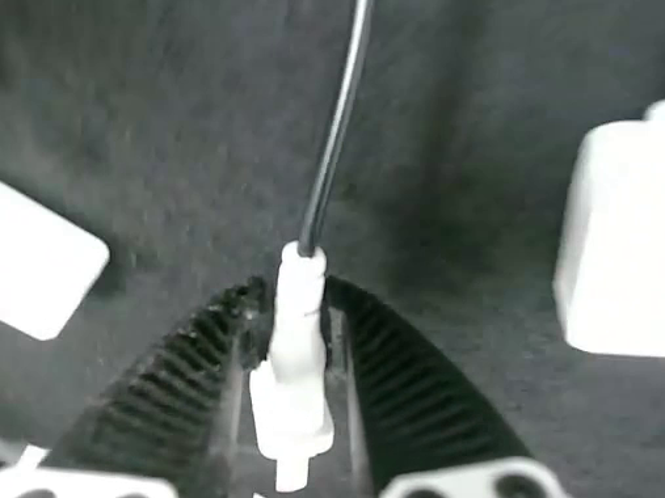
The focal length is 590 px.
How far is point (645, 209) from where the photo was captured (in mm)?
110

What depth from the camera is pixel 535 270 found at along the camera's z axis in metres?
0.15

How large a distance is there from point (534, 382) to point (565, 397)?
0.038 feet

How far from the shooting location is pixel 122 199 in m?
0.15

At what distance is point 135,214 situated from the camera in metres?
0.16

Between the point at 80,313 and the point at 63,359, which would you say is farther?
the point at 63,359

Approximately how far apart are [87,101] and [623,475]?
0.20 metres

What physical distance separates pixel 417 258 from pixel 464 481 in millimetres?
80

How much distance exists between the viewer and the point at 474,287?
15.7 centimetres

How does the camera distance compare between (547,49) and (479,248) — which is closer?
(547,49)

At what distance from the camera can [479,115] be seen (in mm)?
122

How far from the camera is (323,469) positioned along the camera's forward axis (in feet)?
0.79

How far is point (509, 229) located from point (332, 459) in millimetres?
132

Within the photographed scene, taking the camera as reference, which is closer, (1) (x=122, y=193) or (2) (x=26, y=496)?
(2) (x=26, y=496)

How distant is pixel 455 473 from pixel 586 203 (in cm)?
6.5

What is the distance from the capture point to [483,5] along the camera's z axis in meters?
0.11

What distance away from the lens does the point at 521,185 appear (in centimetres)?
13.2

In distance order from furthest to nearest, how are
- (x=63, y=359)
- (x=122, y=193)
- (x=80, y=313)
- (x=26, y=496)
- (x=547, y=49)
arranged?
(x=63, y=359)
(x=80, y=313)
(x=122, y=193)
(x=547, y=49)
(x=26, y=496)

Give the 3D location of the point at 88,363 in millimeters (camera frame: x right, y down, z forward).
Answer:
(-86, 40, 213)

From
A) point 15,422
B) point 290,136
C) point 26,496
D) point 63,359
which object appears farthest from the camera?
point 15,422

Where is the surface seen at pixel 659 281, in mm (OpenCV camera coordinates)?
(65, 6, 120)

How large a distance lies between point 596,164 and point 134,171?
10.5 centimetres

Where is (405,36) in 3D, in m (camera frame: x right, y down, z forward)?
(0.014, -0.041, 0.113)
